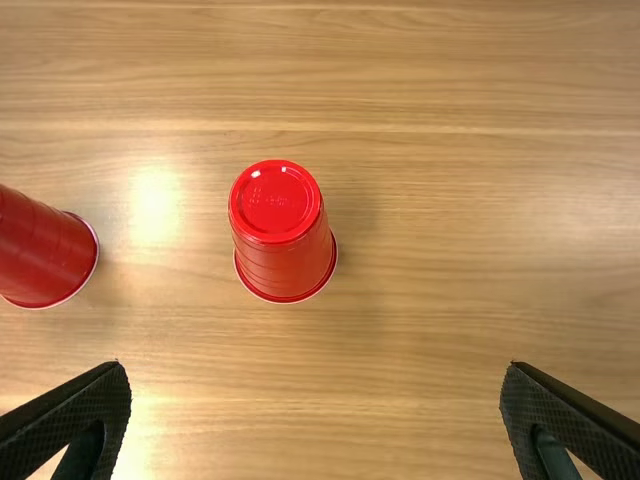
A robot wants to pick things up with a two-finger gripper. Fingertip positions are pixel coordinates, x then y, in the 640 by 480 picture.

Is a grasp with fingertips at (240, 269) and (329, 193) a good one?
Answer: Yes

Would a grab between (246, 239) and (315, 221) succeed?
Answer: No

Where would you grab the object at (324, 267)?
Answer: [[222, 242], [338, 218]]

